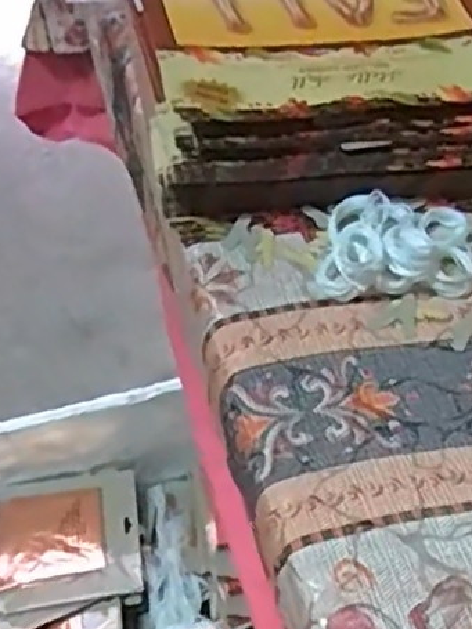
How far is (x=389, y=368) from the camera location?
1.325 feet

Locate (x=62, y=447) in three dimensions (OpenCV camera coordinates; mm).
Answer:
(-201, 155, 974)

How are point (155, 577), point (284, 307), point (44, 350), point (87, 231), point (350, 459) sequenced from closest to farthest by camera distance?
1. point (350, 459)
2. point (284, 307)
3. point (155, 577)
4. point (44, 350)
5. point (87, 231)

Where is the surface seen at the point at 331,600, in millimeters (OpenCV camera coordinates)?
(38, 116, 327)

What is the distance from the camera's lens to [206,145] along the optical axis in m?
0.424

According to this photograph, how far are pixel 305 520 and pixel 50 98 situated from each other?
623mm

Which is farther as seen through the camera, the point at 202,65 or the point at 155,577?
the point at 155,577

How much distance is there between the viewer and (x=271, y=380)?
0.393m

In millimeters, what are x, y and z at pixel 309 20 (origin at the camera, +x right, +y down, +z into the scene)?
(41, -160, 474)

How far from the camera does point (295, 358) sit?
1.325 feet

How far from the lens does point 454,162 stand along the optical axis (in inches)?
17.95

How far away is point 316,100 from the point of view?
43.4 cm

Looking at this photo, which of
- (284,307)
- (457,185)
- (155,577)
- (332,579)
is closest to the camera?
(332,579)

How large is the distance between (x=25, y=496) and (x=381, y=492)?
2.404 ft

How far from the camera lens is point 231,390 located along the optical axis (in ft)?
1.297

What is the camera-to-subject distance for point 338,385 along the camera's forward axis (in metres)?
0.396

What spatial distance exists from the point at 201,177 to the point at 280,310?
3.08 inches

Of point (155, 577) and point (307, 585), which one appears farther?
point (155, 577)

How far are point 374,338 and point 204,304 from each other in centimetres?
8.8

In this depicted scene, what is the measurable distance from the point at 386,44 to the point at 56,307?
3.150ft

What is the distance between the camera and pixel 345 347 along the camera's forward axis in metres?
0.412

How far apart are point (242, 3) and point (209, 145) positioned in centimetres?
10.3

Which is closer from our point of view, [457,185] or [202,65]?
[202,65]
